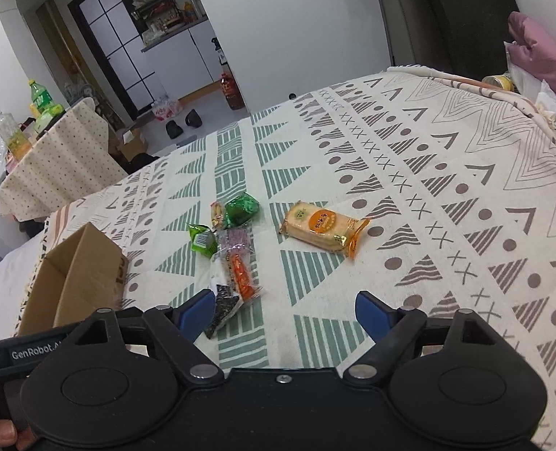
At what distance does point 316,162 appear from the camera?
38.8 centimetres

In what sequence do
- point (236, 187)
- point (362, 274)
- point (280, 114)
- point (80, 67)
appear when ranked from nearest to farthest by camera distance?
point (362, 274) < point (236, 187) < point (280, 114) < point (80, 67)

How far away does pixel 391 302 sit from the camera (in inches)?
8.57

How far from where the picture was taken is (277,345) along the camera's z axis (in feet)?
0.746

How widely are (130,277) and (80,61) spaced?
3.407 m

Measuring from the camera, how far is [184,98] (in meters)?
2.406

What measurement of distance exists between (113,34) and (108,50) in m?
0.217

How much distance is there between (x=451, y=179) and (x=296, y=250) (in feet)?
0.685

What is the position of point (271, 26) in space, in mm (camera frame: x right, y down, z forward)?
(-42, -1040, 1132)

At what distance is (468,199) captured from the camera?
0.816 ft

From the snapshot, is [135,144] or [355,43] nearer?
[355,43]

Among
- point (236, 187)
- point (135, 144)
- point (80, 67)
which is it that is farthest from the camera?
point (80, 67)

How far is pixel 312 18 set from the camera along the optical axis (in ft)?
3.651

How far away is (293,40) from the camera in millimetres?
1203

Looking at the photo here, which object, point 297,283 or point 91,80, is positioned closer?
point 297,283

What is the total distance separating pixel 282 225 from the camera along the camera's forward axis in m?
0.317

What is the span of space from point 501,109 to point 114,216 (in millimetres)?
773

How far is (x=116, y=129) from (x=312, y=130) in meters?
3.229

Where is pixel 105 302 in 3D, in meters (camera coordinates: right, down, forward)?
(-0.225, 0.100, 0.290)

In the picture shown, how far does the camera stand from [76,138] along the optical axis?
2.399 ft

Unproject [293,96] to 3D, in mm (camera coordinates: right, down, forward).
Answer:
(86, -754, 1455)

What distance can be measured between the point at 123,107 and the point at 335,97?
3.297 metres

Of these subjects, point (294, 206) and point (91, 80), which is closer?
point (294, 206)
